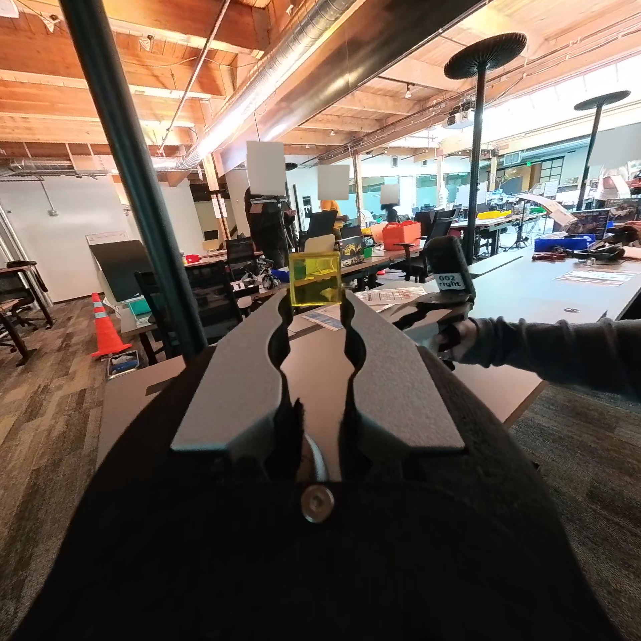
The distance of the orange cone at pixel (x=105, y=329) from the pole at pixel (x=139, y=215) is about 362 cm.
The distance of the spot at (x=251, y=21) from the spot at (x=38, y=439) is about 453 cm.
The distance of the spot at (x=459, y=291) from the spot at (x=393, y=227) is about 302 cm.
The distance of the spot at (x=621, y=91) from the spot at (x=143, y=330) is about 468 cm.
Comparing the pole at pixel (x=139, y=215) and the orange cone at pixel (x=105, y=329), the smaller distance from the camera belongs to the pole.
The spot at (x=621, y=91) is at a depth of 258 cm.
